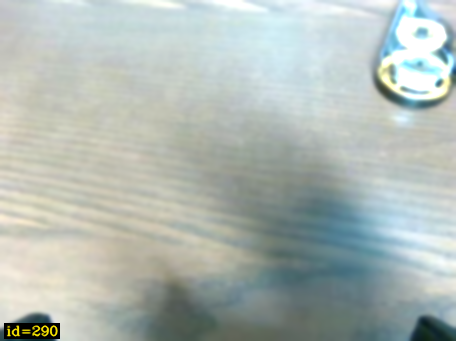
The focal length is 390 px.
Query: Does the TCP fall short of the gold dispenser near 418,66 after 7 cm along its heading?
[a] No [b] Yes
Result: b
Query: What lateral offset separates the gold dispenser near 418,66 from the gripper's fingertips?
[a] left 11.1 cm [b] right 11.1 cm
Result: b
